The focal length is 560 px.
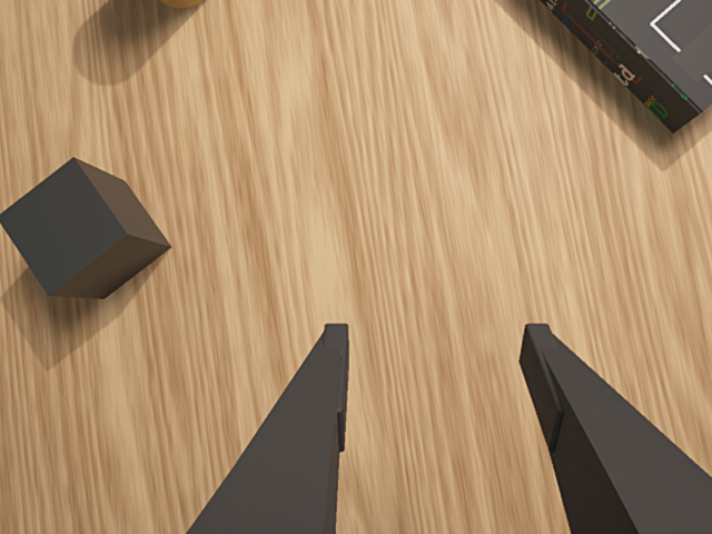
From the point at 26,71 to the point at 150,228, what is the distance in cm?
10.6

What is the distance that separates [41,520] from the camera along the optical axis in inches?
9.95

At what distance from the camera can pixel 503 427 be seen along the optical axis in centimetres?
23.4

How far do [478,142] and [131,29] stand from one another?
17.2 centimetres

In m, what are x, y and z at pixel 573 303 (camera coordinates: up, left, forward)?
(-0.015, -0.091, 0.235)

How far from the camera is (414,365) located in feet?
0.788

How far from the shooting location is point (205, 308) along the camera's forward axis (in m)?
0.253

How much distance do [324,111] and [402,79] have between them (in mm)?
38

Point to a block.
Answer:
(82,231)

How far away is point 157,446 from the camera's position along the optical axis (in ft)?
0.820

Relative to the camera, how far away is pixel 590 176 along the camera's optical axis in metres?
0.239

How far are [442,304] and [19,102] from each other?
0.724ft

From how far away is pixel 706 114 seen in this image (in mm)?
235

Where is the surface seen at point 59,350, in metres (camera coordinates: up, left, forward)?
(-0.038, 0.134, 0.259)

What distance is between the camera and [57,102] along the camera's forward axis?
271 millimetres
